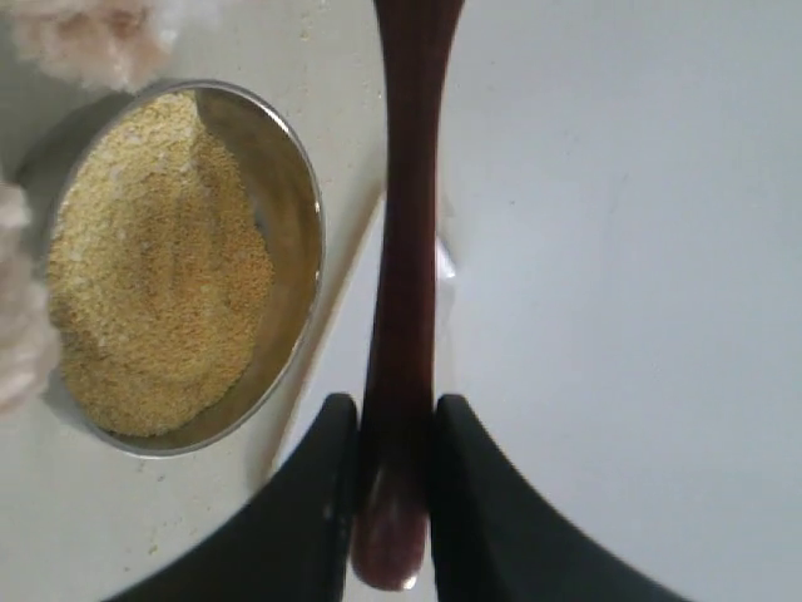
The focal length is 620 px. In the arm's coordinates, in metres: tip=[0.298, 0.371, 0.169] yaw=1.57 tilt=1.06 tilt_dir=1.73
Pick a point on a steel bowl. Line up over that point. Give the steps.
Steel bowl: at (280, 178)
Going straight down, the gripper lands: left of the image
Error right in the image ≈ 0.119 m
Error up in the image ≈ 0.038 m
Image right, in the arm's axes = (cos(yaw), sin(yaw)) = (cos(1.57), sin(1.57)) = (0.001, 1.000)
Image up, in the arm's axes = (-sin(yaw), cos(yaw)) = (-1.000, 0.001)
Move = error right × image right + error up × image up = 0.119 × (0.001, 1.000) + 0.038 × (-1.000, 0.001) = (-0.038, 0.119) m
Goal = tip + move = (0.298, 0.371) + (-0.038, 0.119) = (0.260, 0.490) m
Length of the move = √((-0.038)² + 0.119²) = 0.125 m
Lined up already (within 0.02 m)? 0.125 ≥ 0.02, so no
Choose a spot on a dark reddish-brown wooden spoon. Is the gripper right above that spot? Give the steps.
Dark reddish-brown wooden spoon: at (416, 28)
Going straight down, the gripper lands: left of the image
Error right in the image ≈ 0.002 m
Error up in the image ≈ 0.075 m
Image right, in the arm's axes = (cos(yaw), sin(yaw)) = (cos(1.57), sin(1.57)) = (0.001, 1.000)
Image up, in the arm's axes = (-sin(yaw), cos(yaw)) = (-1.000, 0.001)
Move = error right × image right + error up × image up = 0.002 × (0.001, 1.000) + 0.075 × (-1.000, 0.001) = (-0.075, 0.002) m
Goal = tip + move = (0.298, 0.371) + (-0.075, 0.002) = (0.223, 0.373) m
Length of the move = √((-0.075)² + 0.002²) = 0.075 m
Lined up (within 0.02 m)? 0.075 ≥ 0.02, so no
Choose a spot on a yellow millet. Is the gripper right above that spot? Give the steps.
Yellow millet: at (159, 269)
Going straight down, the gripper lands: left of the image
Error right in the image ≈ 0.069 m
Error up in the image ≈ 0.003 m
Image right, in the arm's axes = (cos(yaw), sin(yaw)) = (cos(1.57), sin(1.57)) = (0.001, 1.000)
Image up, in the arm's axes = (-sin(yaw), cos(yaw)) = (-1.000, 0.001)
Move = error right × image right + error up × image up = 0.069 × (0.001, 1.000) + 0.003 × (-1.000, 0.001) = (-0.003, 0.069) m
Goal = tip + move = (0.298, 0.371) + (-0.003, 0.069) = (0.295, 0.440) m
Length of the move = √((-0.003)² + 0.069²) = 0.069 m
Lined up (within 0.02 m)? 0.069 ≥ 0.02, so no
